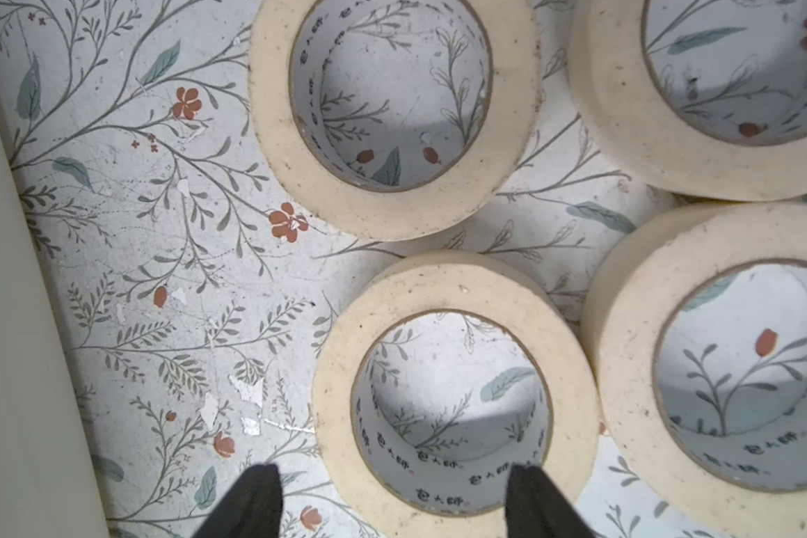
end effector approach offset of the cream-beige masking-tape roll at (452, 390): 108 millimeters
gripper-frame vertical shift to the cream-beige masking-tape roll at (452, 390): Down by 81 millimeters
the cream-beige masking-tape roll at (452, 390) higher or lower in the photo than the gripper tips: Higher
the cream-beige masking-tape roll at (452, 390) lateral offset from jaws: Right by 25 millimeters
